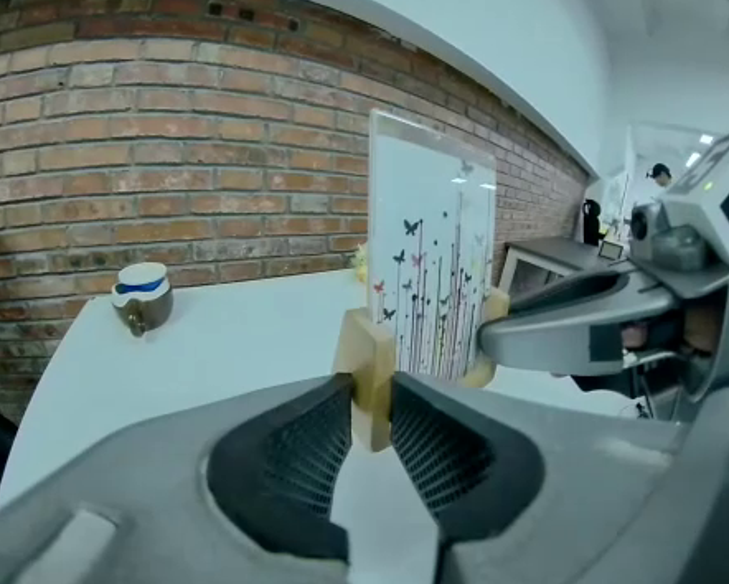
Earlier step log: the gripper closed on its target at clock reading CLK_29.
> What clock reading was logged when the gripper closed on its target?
CLK_29
> Range to the printed panel at (427, 266) in m? Answer in JSON.
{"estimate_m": 0.119}
> Which is farther away in this picture, the spot at (366, 461) or the spot at (386, 409)? Answer in JSON.
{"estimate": "spot at (366, 461)"}
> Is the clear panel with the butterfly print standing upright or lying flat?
It is standing upright.
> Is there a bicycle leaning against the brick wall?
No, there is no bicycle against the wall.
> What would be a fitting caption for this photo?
Robot grippers work around a decorated panel on a white table beside a brick wall.
> Give the depth of the spot at (594, 126) relative to the camera. Use m. Answer in JSON.
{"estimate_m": 1.304}
